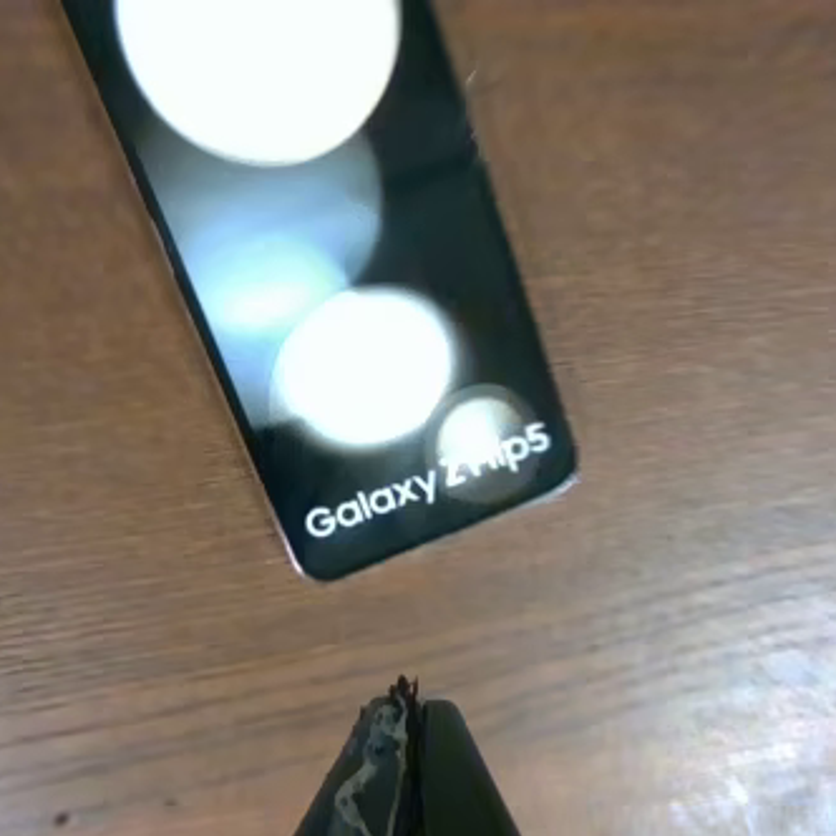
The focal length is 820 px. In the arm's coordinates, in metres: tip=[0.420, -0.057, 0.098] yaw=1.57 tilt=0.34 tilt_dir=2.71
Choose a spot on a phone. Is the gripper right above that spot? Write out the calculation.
Phone: pixel (283, 101)
Spot straight below the gripper: (359, 530)
Error right in the image ≈ -0.017 m
Error up in the image ≈ 0.097 m
Image right, in the arm's axes = (cos(yaw), sin(yaw)) = (cos(1.57), sin(1.57)) = (0.001, 1.000)
Image up, in the arm's axes = (-sin(yaw), cos(yaw)) = (-1.000, 0.001)
Move = error right × image right + error up × image up = -0.017 × (0.001, 1.000) + 0.097 × (-1.000, 0.001) = (-0.097, -0.017) m
New position = tip + move = (0.420, -0.057) + (-0.097, -0.017) = (0.323, -0.074) m
Distance to move = √((-0.097)² + (-0.017)²) = 0.098 m
Lined up (within 0.02 m)? 0.098 ≥ 0.02, so no
